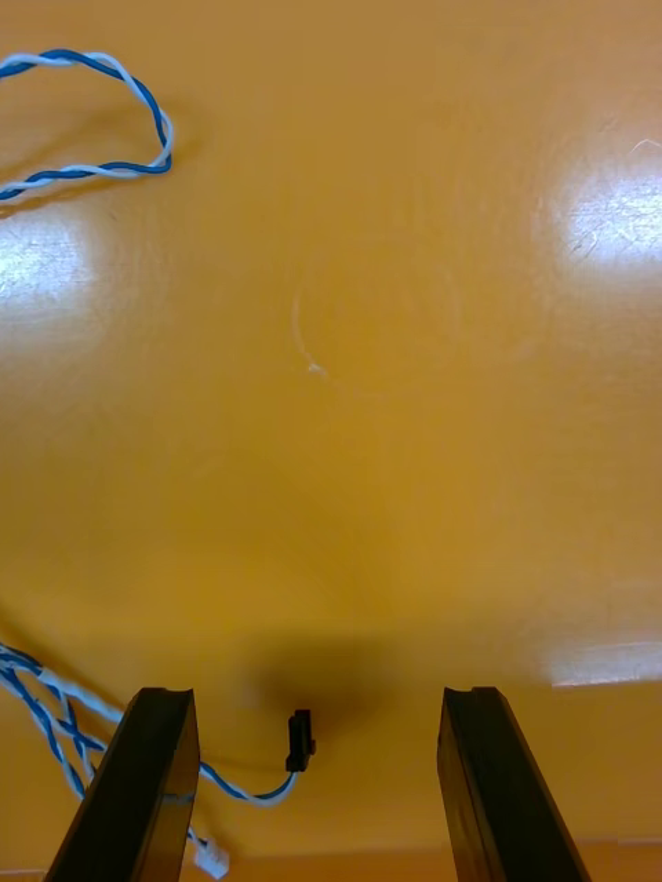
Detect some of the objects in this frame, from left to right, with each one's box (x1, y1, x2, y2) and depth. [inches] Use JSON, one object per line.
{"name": "blue white twisted cable", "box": [0, 48, 174, 201], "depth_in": 4.1}
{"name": "blue white twisted cable", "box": [0, 644, 297, 879], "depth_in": 5.0}

